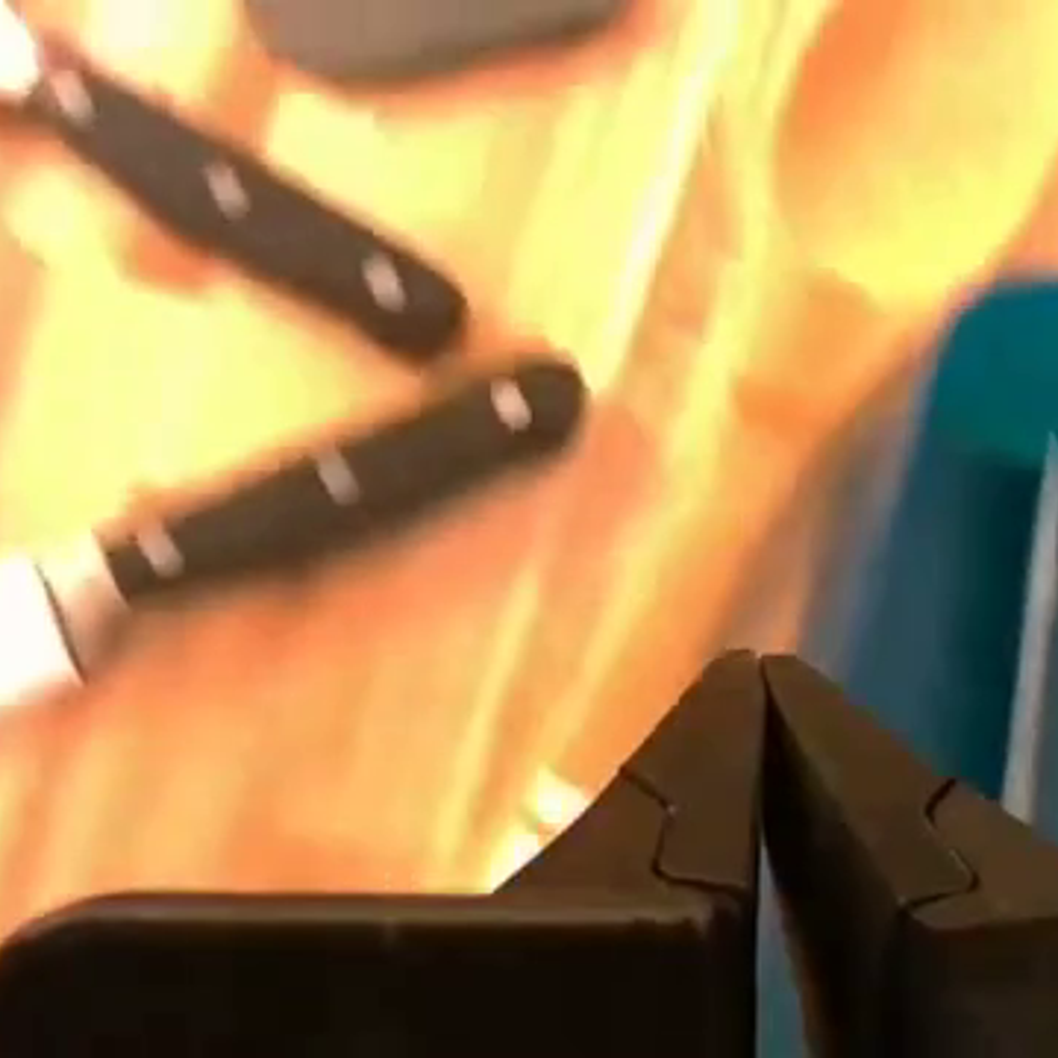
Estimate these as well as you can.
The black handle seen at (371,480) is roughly 2.0 cm across.
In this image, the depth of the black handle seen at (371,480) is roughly 19.0 cm.
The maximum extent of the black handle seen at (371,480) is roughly 10.0 cm.
